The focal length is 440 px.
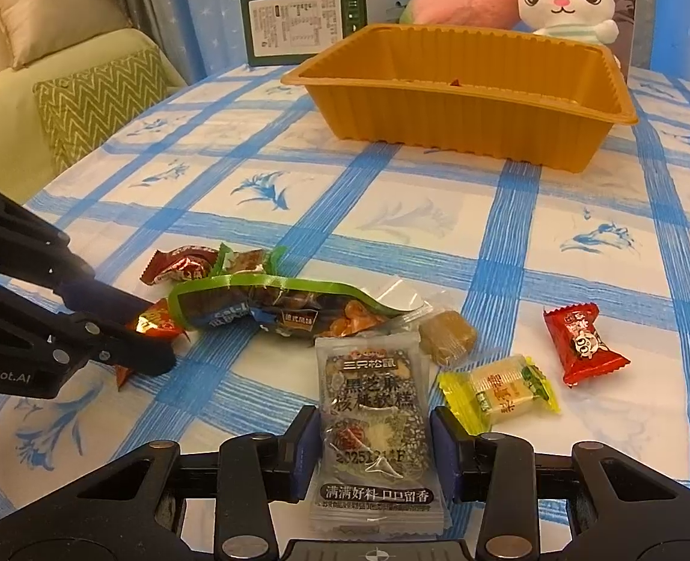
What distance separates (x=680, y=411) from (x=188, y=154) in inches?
17.04

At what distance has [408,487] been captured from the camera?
11.8cm

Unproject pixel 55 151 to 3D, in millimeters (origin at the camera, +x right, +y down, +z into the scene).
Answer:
(-848, -387, 1079)

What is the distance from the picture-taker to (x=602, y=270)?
22.6cm

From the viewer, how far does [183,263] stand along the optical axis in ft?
0.80

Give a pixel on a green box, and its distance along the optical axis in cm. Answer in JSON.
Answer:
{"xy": [306, 23], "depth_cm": 57.5}

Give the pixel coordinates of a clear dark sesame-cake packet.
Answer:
(375, 429)

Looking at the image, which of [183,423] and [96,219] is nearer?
[183,423]

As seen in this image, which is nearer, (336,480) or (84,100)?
(336,480)

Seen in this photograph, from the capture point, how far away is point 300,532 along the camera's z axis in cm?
12.6

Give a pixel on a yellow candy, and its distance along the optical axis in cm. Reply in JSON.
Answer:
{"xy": [501, 390], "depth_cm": 16.3}

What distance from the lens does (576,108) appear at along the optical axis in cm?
25.9

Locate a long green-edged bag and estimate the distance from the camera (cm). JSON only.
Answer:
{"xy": [282, 309], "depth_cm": 19.7}

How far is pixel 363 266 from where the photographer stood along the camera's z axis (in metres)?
0.25

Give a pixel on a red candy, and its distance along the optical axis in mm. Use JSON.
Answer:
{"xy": [582, 342], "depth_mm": 169}

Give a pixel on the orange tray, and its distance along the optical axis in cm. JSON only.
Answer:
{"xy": [468, 116], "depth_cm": 30.9}

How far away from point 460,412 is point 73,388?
191 mm

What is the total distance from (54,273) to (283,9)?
552 millimetres

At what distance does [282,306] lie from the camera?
197mm

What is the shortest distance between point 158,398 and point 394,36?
0.45 m

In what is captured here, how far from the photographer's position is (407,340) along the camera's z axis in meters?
0.16

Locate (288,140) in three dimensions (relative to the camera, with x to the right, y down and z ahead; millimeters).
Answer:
(-52, -128, 397)

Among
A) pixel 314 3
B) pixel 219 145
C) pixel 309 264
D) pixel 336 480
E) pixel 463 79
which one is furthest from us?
pixel 314 3
